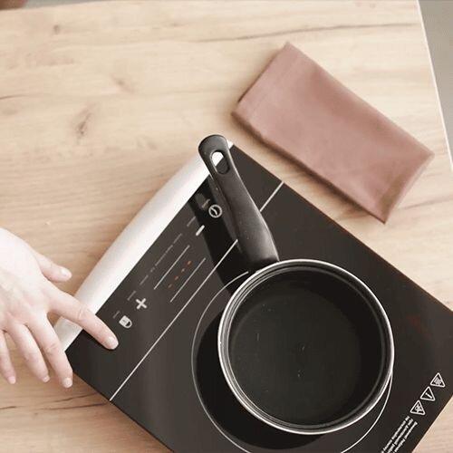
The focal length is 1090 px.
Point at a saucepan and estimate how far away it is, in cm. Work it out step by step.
Location: (296, 325)
Endpoints: (207, 138), (345, 426)
Size in the image = √((345 − 207)² + (426 − 138)²) = 319 px
Actual size ≈ 30.0 cm
Distance from the camera = focal length × actual size ÷ size in the image = 1090 × 30.0 ÷ 319 = 102.5 cm
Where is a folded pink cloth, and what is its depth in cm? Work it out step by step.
Location: (332, 132)
Endpoints: (256, 80), (409, 187)
Size in the image = √((409 − 256)² + (187 − 80)²) = 187 px
Actual size ≈ 19.2 cm
Distance from the camera = focal length × actual size ÷ size in the image = 1090 × 19.2 ÷ 187 = 111.9 cm
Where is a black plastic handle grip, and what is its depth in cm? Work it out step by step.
Location: (240, 206)
Endpoints: (207, 137), (265, 265)
Size in the image = √((265 − 207)² + (265 − 137)²) = 141 px
Actual size ≈ 13.7 cm
Distance from the camera = focal length × actual size ÷ size in the image = 1090 × 13.7 ÷ 141 = 105.9 cm
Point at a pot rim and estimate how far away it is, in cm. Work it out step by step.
Location: (250, 403)
Endpoints: (223, 314), (386, 387)
Size in the image = √((386 − 223)² + (387 − 314)²) = 179 px
Actual size ≈ 16.2 cm
Distance from the camera = focal length × actual size ÷ size in the image = 1090 × 16.2 ÷ 179 = 98.6 cm
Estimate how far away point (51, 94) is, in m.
1.157
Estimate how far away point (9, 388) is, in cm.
108.2
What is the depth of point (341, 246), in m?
1.096
